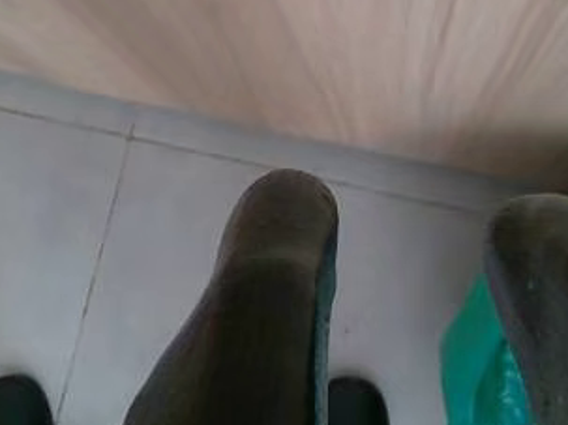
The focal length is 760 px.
Question: Which has the larger distance to the camera, pixel (503,27) or pixel (182,165)?
Answer: Pixel (182,165)

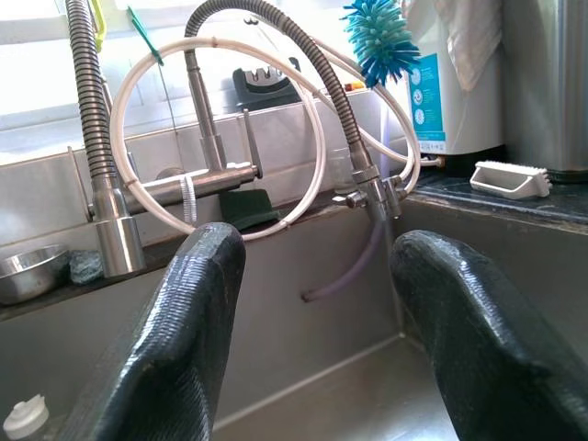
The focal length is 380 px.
Question: Which has the larger distance to the camera, pixel (186,257) or the curved spring tap at pixel (313,54)?
Answer: The curved spring tap at pixel (313,54)

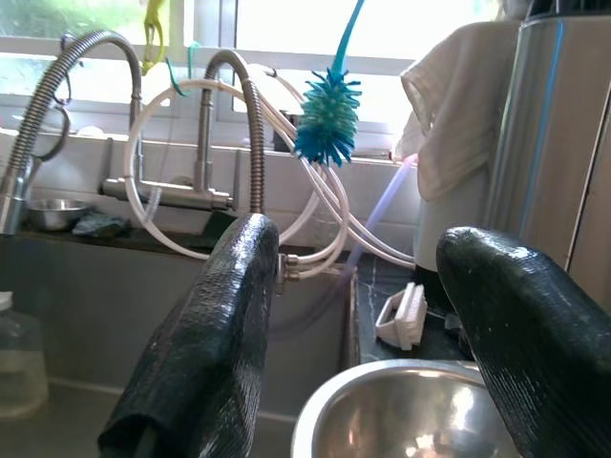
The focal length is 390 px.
Question: Which has the larger distance to the camera, pixel (64,143) or the white cloth at pixel (449,105)?
Answer: Pixel (64,143)

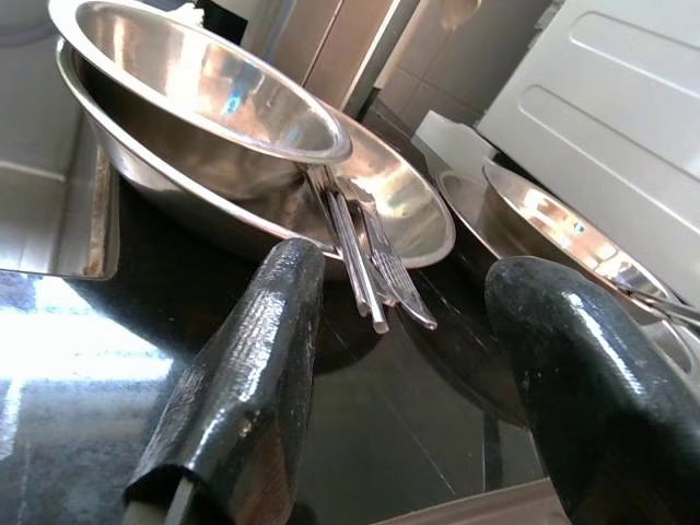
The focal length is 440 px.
Question: Which has the larger distance to the camera, pixel (432,444) or pixel (135,352)?
Answer: Pixel (432,444)

